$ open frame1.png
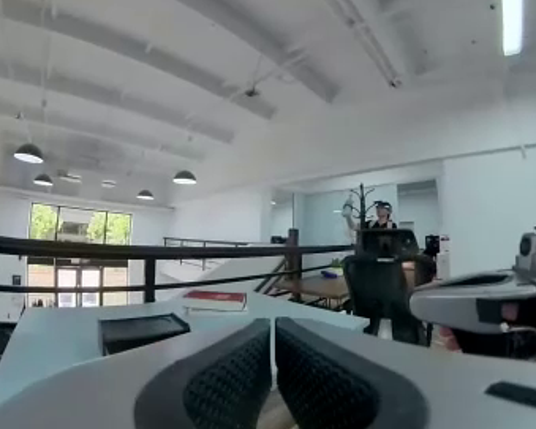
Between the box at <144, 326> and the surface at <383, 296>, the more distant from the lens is the surface at <383, 296>.
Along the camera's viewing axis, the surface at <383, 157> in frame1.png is 3.61 m out.
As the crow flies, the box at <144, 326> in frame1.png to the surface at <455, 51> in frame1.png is 4.24 m.
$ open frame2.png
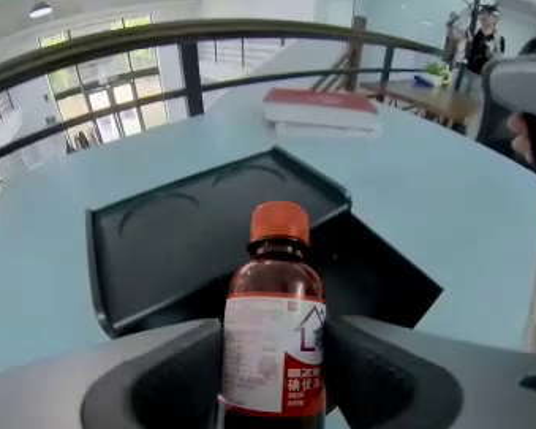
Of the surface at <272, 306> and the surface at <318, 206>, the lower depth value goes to the surface at <272, 306>.
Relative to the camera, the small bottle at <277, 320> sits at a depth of 0.08 m.
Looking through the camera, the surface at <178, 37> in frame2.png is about 0.61 m away.
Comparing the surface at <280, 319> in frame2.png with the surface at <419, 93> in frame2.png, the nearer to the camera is the surface at <280, 319> in frame2.png.
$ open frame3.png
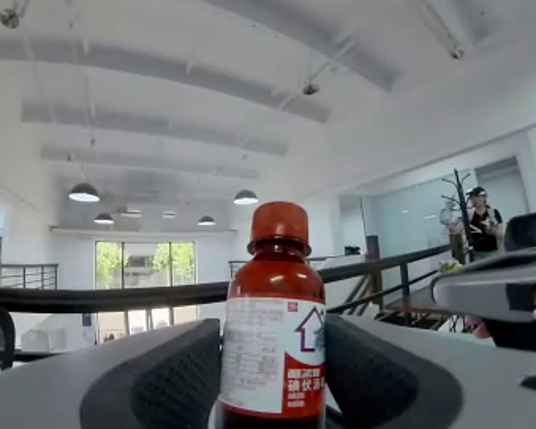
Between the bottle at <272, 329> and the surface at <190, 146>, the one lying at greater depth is the surface at <190, 146>.
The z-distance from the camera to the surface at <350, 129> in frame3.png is 4.34 m.
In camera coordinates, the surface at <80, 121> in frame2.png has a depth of 0.62 m.
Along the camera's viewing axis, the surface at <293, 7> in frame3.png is 2.15 m out.
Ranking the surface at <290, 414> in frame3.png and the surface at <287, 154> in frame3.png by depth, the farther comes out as the surface at <287, 154> in frame3.png.
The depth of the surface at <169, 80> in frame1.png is 3.65 m.
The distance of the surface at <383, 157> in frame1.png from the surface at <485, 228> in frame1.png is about 1.89 m.
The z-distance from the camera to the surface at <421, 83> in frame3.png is 3.15 m.
